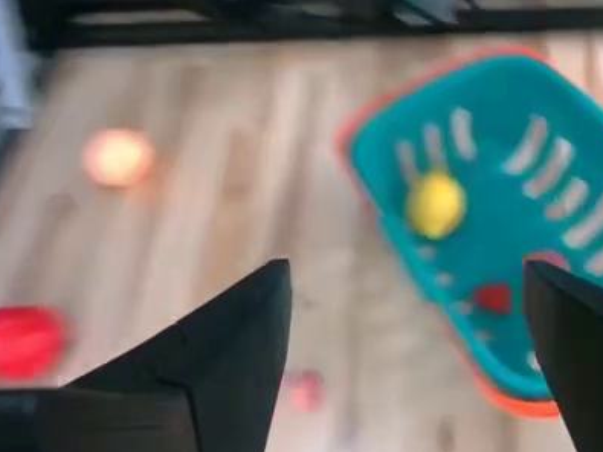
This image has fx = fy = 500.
**Question:** Copying the photo's arrangement of the small red bumpy berry at <17, 335> and the yellow lemon at <434, 203> onto a shelf, which side would the small red bumpy berry at <17, 335> occupy, right or left?
a. right
b. left
**Answer:** b. left

**Question:** Sorting the yellow lemon at <434, 203> and the small red bumpy berry at <17, 335> by pixel x in descending order, which comes first, the small red bumpy berry at <17, 335> or the yellow lemon at <434, 203>?
a. the small red bumpy berry
b. the yellow lemon
**Answer:** b. the yellow lemon

